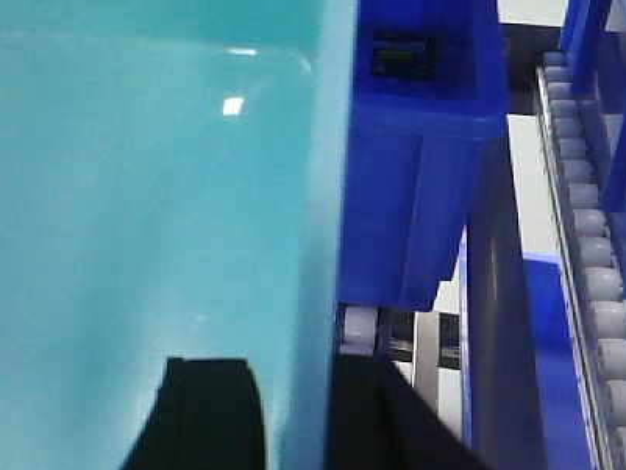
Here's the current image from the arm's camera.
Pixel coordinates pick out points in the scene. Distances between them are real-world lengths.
The spot at (x=269, y=345) from the spot at (x=214, y=309), distance?
=> ~0.7 in
Which one is closer up, the spot at (x=273, y=164) or the spot at (x=473, y=274)?
=> The spot at (x=273, y=164) is closer.
How far apart, point to point, are the spot at (x=273, y=164) and the spot at (x=473, y=274)?
=> That's roughly 15.1 in.
At what distance from the camera does the spot at (x=214, y=309) appear?
=> 8.1 in, roughly.
